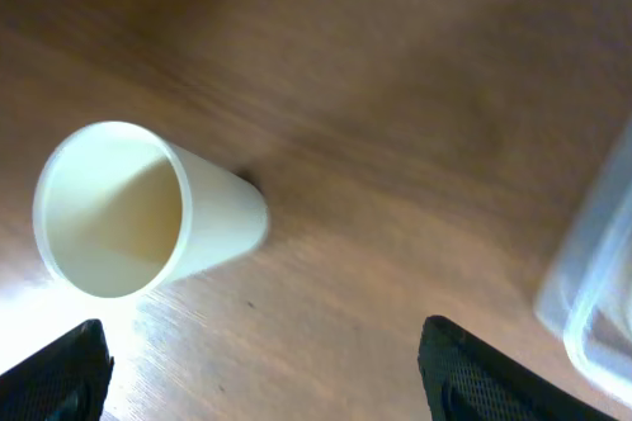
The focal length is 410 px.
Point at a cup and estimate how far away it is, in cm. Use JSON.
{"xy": [147, 216], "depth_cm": 29.1}
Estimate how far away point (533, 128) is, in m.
0.30
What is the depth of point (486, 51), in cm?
31.5
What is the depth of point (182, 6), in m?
0.40
